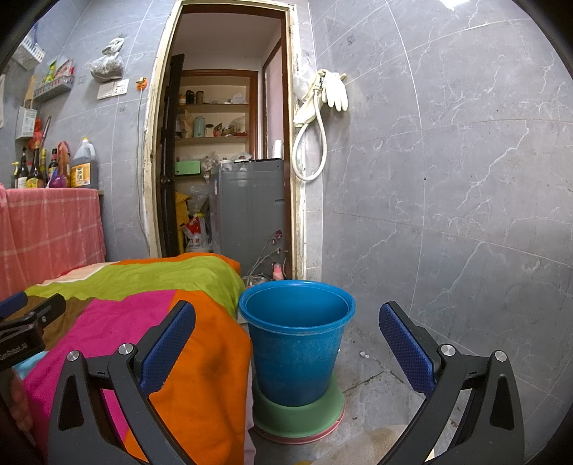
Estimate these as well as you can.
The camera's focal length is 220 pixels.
For this image, determine the depth of the spot at 274,118. (in centimeters) Answer: 175.5
How far into the scene is the spot at 114,282, counting from the camera? (in centimeters) Answer: 36.1
What is the depth separation between the spot at 124,248 and the spot at 233,245, the farther of the two? (in centimeters) Answer: 56.6
For the log: distance between the spot at 347,181 and the spot at 274,118? (in centimeters) Answer: 125.0
Tell me how far into the scene the spot at 116,141 sits, measured from the camera. (in centimeters) Answer: 69.9
How far off is the spot at 233,245 from the spot at 115,110? (in centimeters) Answer: 106.0
Tell me how far into the scene the spot at 347,181 sits, measured from the camera. (in centimeters) Answer: 89.0
What's the depth of the spot at 115,110 in this frame? (in centimeters) Answer: 65.6
